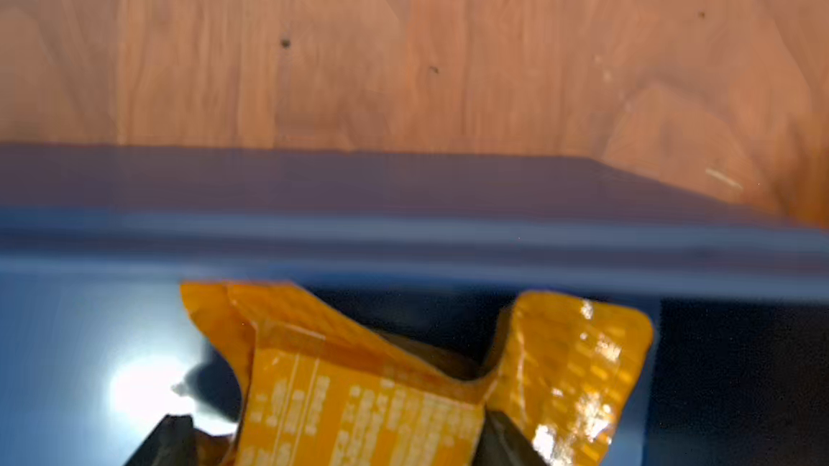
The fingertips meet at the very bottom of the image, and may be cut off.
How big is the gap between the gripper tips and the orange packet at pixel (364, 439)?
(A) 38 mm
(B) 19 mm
B

